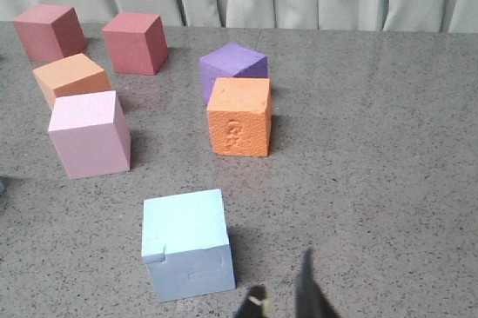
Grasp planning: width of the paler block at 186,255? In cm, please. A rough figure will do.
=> 6 centimeters
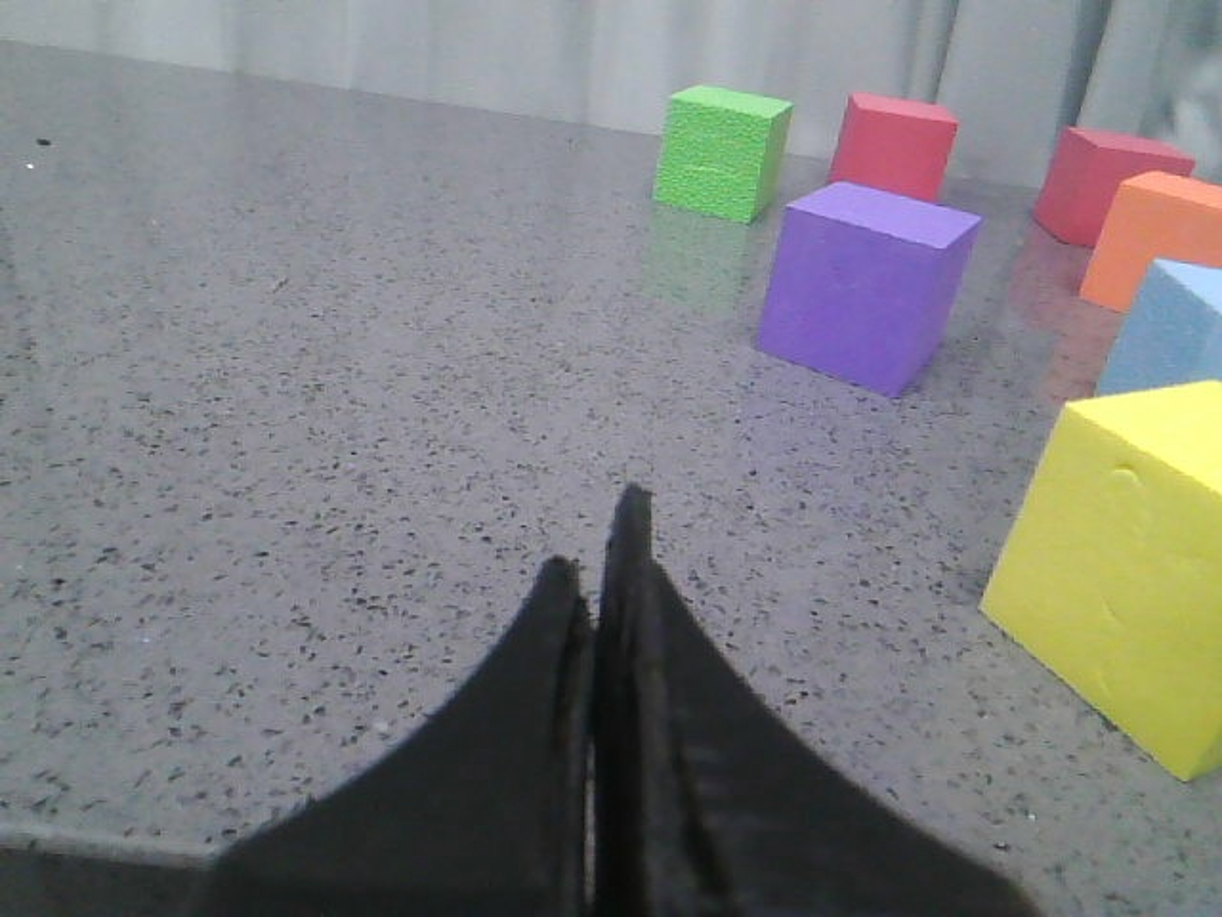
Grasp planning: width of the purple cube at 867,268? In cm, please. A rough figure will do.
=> 7 centimeters
